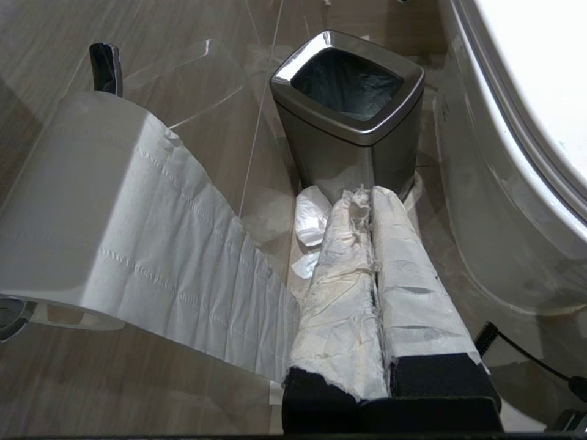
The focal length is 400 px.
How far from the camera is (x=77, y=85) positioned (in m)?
0.29

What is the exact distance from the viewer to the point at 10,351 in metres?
0.23

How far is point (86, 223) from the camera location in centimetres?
17.4

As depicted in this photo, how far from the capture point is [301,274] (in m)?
0.81

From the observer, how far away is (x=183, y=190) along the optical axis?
234 mm

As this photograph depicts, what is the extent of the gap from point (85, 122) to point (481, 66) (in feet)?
1.33

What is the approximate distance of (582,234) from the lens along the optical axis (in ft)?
1.04

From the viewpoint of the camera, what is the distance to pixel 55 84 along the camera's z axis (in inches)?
10.61

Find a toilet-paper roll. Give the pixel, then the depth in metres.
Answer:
(77, 208), 0.176 metres

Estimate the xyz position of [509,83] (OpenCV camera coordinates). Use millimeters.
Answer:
(213, -135, 372)

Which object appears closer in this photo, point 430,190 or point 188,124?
point 188,124

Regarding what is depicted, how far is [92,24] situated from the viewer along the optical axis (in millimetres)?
298

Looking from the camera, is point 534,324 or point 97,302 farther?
point 534,324

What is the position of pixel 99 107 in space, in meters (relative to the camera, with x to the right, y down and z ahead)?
(-0.092, -0.054, 0.198)

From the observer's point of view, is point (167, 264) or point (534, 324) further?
point (534, 324)

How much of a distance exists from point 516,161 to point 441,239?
1.421ft

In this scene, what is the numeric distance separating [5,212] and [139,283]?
2.43 inches
